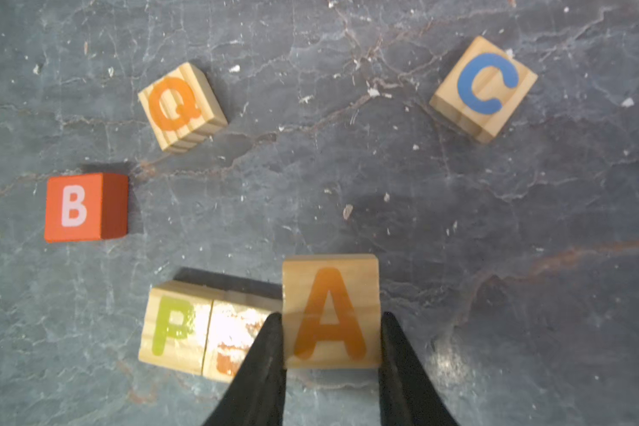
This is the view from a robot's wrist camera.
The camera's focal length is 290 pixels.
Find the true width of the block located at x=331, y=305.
Something like 1.2 inches.

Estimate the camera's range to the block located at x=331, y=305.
The camera is 3.6 inches from the block located at x=331, y=305.

